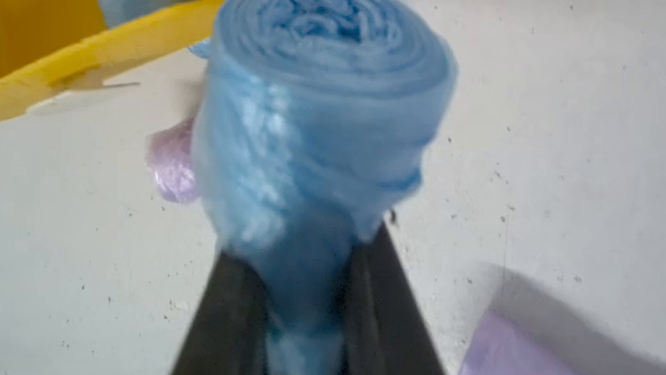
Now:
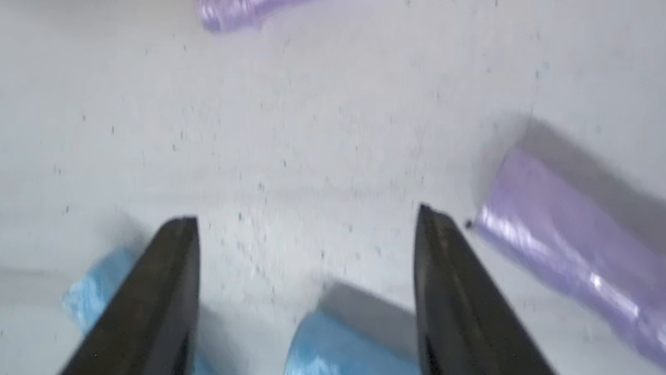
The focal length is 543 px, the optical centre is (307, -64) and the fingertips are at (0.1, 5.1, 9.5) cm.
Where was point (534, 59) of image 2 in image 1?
[497, 202]
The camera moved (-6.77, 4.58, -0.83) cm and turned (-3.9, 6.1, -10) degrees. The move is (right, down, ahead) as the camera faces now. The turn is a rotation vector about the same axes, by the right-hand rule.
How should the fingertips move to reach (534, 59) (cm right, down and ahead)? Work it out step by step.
Same point in image 1: (497, 202)
Lens distortion: small
With the camera's turn undone = (497, 202) rotated by (3.9, -6.1, 10) degrees = (387, 174)
Disparity in x = 387 - 534 = -147 px
Pixels from centre = 387 - 307 = 80 px
Depth = (focal length * move right - pixels from centre * move ahead) / disparity = (543 * (-6.77) - 80 * (-0.83)) / (-147) = (-3676.11 - (-66.4)) / (-147) = -3609.71 / (-147) = 24.6 cm
Right of the camera ≈ 10.3 cm
Down from the camera ≈ 5.2 cm
Offset = (right, down, depth) - fingertips = (10.3, 5.2, 24.6) - (0.1, 5.1, 9.5) = (10.2, 0.1, 15.1) cm
Would closing now pinch that exact spot? no
